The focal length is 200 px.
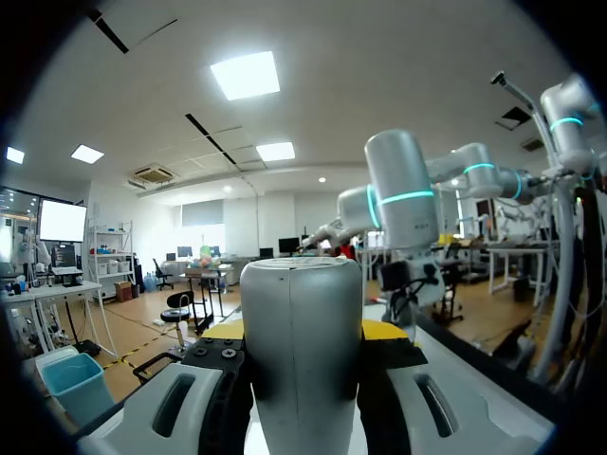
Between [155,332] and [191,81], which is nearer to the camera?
[191,81]

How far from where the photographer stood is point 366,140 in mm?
3022

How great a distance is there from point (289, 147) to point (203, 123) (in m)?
1.496

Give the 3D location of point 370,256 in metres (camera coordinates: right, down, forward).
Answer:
(1.448, 0.511, 4.522)

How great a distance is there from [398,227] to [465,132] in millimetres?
3601

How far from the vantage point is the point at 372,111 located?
2174 millimetres

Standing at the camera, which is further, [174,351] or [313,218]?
[313,218]

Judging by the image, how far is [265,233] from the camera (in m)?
4.915

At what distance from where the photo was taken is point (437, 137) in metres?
2.633

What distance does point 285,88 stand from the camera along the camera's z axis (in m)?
1.729

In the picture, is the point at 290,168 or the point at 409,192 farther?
the point at 290,168

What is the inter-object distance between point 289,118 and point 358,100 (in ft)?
3.001

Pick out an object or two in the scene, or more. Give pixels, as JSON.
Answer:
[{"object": "probe", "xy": [303, 371]}]

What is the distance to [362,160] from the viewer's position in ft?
12.587

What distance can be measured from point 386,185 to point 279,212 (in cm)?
478.4

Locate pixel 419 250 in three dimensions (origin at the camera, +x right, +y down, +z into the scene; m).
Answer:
(0.168, 0.024, 0.270)

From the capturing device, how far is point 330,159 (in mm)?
3803

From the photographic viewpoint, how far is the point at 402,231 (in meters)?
0.269
